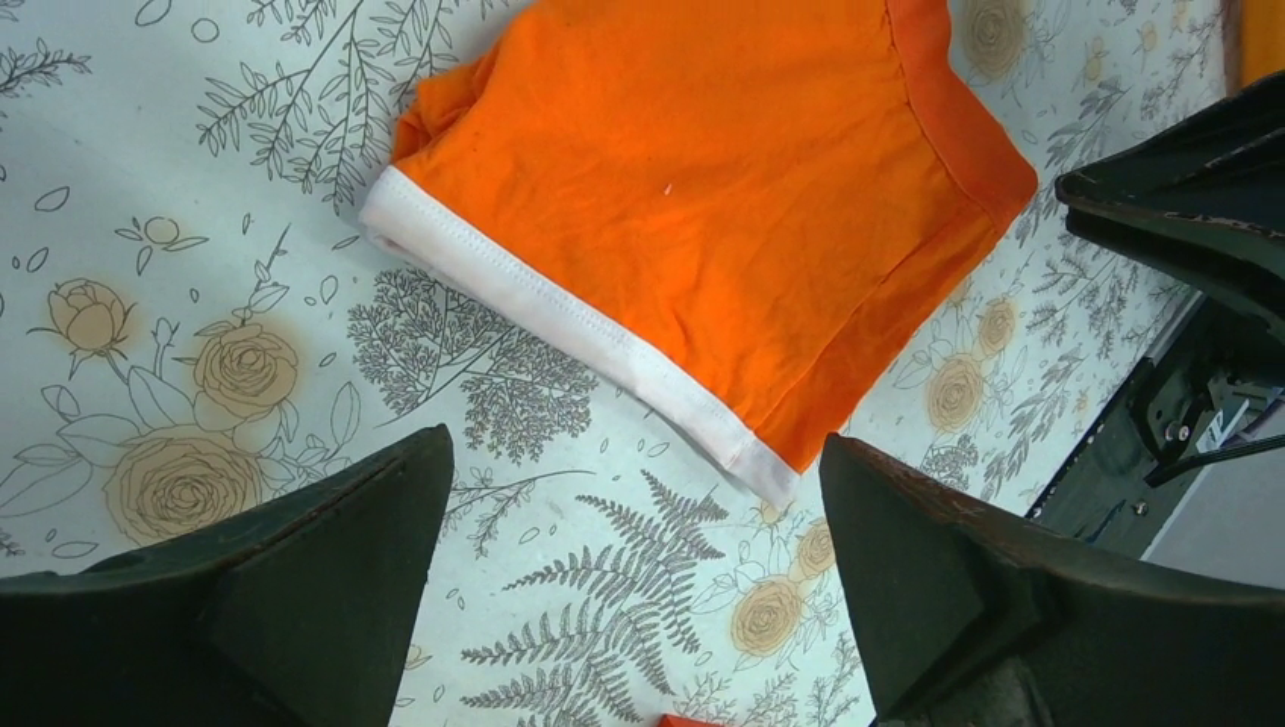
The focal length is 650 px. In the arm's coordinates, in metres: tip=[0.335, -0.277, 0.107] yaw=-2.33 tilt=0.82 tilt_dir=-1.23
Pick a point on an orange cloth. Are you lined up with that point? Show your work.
Orange cloth: at (715, 182)
Spot straight below the gripper: (525, 384)
Gap right in the image ≈ 0.068 m
Gap up in the image ≈ 0.071 m
Image right, in the arm's axes = (cos(yaw), sin(yaw)) = (cos(-2.33), sin(-2.33)) = (-0.688, -0.725)
Image up, in the arm's axes = (-sin(yaw), cos(yaw)) = (0.725, -0.688)
Move = gap right * image right + gap up * image up = 0.068 * (-0.688, -0.725) + 0.071 * (0.725, -0.688) = (0.005, -0.098) m
Target = tip + move = (0.335, -0.277) + (0.005, -0.098) = (0.340, -0.375) m
Distance to move = sqrt(0.005^2 + (-0.098)^2) = 0.098 m
Lined up (within 0.02 m)? 0.098 >= 0.02, so no
